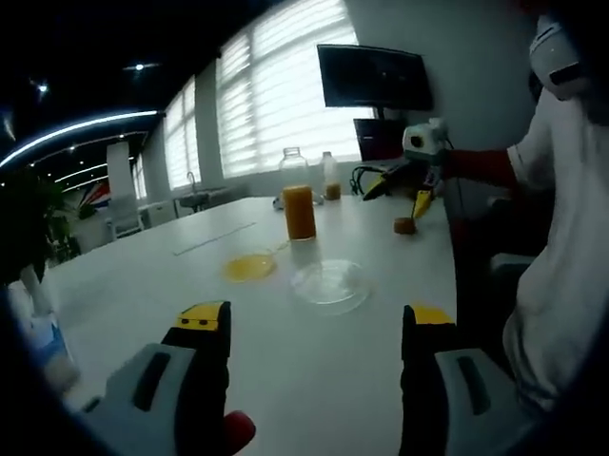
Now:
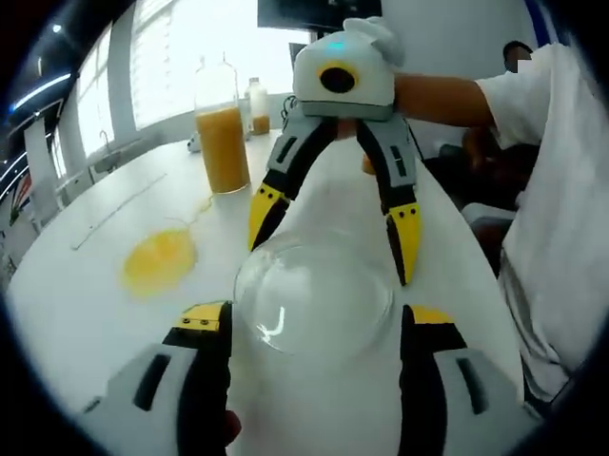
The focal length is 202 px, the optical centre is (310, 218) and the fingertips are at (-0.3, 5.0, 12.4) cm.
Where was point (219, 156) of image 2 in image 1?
[296, 216]
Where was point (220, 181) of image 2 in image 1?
[295, 232]
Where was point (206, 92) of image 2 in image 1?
[288, 174]
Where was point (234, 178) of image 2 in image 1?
[305, 231]
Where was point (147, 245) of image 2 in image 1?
[241, 260]
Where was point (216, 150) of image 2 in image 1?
[295, 213]
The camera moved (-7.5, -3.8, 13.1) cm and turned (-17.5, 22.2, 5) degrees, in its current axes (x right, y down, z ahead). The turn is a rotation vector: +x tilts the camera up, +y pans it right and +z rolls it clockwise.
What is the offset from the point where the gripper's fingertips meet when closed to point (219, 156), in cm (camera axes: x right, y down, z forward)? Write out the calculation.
Match in image 1: (296, 216)
Lens distortion: too large to triangulate
Estimated depth ≈ 24.4 cm
Right of the camera ≈ -12.4 cm
Down from the camera ≈ -8.5 cm
From the fingertips = (right, down, depth) - fingertips = (-12.4, -8.5, 24.4) - (-0.3, 5.0, 12.4) = (-12.1, -13.5, 12.0) cm
Between the fingers? no
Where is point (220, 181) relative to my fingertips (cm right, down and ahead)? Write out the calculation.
Match in image 1: (295, 232)
Lens distortion: too large to triangulate
Estimated depth ≈ 26.4 cm
Right of the camera ≈ -12.9 cm
Down from the camera ≈ -5.2 cm
From the fingertips = (right, down, depth) - fingertips = (-12.9, -5.2, 26.4) - (-0.3, 5.0, 12.4) = (-12.6, -10.2, 14.0) cm
Between the fingers? no
